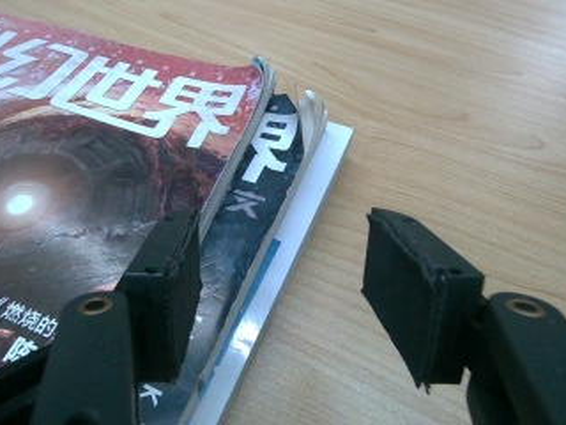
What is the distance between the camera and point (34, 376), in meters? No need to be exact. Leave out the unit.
0.06

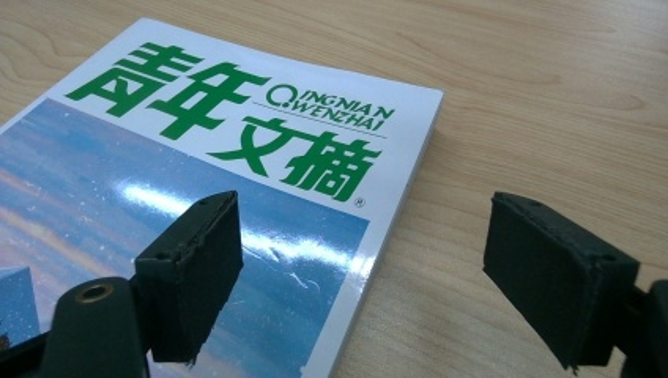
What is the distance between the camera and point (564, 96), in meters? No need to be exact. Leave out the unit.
0.18

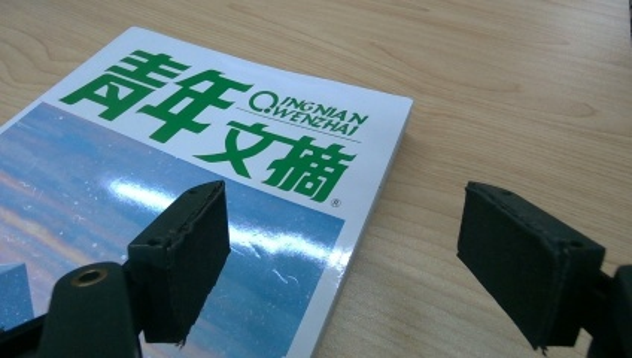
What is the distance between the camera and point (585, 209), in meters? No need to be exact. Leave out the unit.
0.15

